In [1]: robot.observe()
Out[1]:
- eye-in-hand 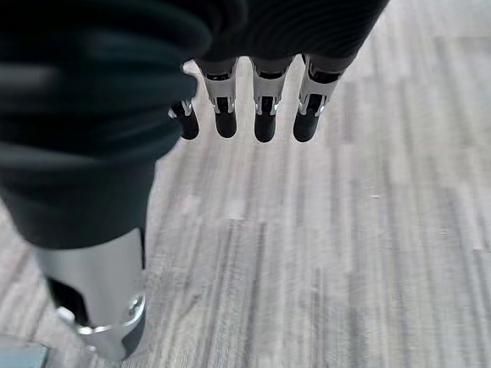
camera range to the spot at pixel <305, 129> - 181 mm
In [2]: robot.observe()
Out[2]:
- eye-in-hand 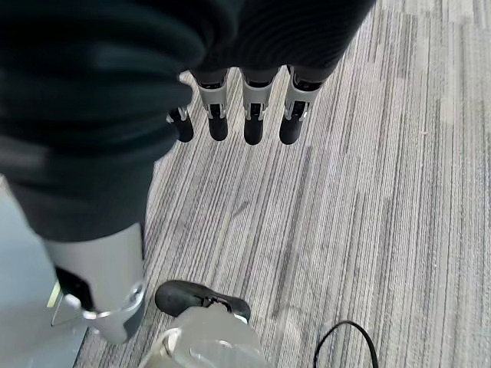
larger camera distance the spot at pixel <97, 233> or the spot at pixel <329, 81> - the spot at pixel <329, 81>
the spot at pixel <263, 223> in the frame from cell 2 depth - 501 mm
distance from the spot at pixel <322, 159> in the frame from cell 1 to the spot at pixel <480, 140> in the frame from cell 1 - 363 mm
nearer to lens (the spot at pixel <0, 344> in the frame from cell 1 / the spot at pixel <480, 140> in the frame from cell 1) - the spot at pixel <0, 344> in the frame from cell 1
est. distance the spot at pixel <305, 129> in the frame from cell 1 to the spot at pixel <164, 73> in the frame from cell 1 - 138 mm
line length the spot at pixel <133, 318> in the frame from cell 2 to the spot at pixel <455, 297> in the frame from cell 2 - 585 mm
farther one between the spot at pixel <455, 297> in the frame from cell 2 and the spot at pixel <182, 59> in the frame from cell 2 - the spot at pixel <455, 297> in the frame from cell 2
